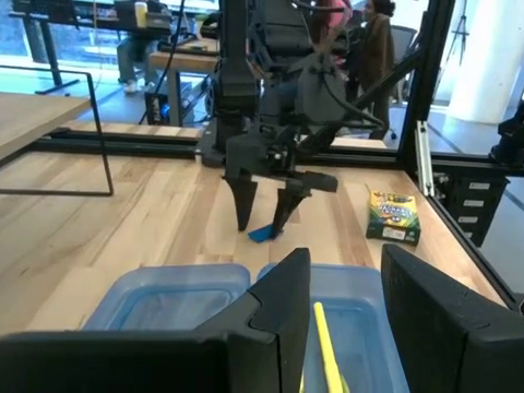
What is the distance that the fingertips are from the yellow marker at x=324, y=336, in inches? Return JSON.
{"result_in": 9.8}
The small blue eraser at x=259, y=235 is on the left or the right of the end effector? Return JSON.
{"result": "left"}
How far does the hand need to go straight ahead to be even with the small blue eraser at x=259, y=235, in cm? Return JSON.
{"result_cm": 33.8}
